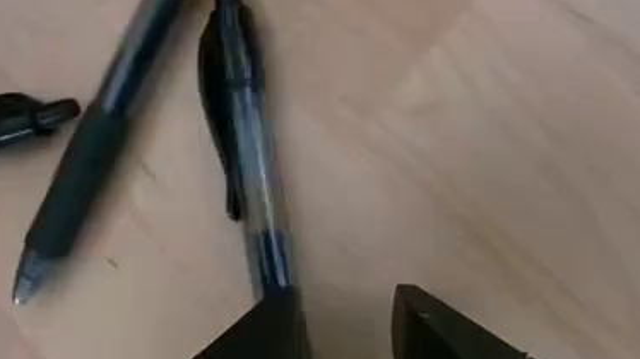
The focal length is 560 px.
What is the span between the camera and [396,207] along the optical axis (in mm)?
115

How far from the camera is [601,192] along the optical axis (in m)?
0.10

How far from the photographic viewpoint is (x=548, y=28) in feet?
0.36

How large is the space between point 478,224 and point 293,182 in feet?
0.13

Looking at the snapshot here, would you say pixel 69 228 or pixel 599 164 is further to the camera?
pixel 69 228

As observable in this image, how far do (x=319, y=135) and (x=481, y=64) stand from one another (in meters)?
0.04

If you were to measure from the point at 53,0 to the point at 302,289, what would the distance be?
10.2 cm

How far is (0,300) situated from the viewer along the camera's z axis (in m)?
0.15

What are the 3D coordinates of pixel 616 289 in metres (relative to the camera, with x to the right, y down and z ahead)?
(0.054, 0.020, 0.102)

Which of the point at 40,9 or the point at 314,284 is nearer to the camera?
the point at 314,284

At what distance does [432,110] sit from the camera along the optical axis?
4.50 inches

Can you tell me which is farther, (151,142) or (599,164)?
(151,142)

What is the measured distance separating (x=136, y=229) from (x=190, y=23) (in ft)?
0.17

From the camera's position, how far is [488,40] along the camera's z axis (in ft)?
0.37

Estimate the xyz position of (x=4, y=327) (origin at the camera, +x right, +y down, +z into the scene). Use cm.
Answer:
(-8.6, 4.0, 14.5)

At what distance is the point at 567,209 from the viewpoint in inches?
4.15

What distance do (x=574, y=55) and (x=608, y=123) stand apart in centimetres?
1.4

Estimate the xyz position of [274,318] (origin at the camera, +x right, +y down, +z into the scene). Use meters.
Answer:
(-0.007, 0.022, 0.085)

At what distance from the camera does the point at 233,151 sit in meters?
0.12

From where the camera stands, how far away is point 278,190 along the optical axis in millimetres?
120

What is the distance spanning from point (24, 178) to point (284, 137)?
76 mm
